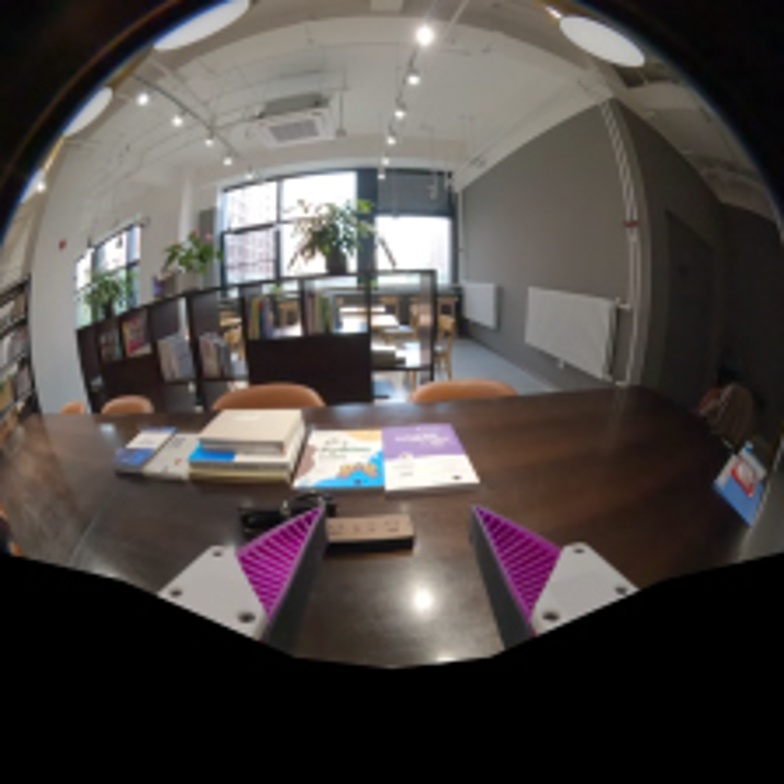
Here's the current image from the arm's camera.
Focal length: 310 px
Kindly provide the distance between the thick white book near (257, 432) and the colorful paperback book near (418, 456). My estimate is 0.375 m.
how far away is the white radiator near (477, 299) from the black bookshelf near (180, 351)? 4.792 m
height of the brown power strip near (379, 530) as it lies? Its top is 0.032 m up.
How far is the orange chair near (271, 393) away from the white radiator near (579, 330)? My estimate is 2.854 m.
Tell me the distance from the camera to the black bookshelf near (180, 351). I'd estimate 1.798 m.
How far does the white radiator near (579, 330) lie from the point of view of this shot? Depth: 2.617 m.
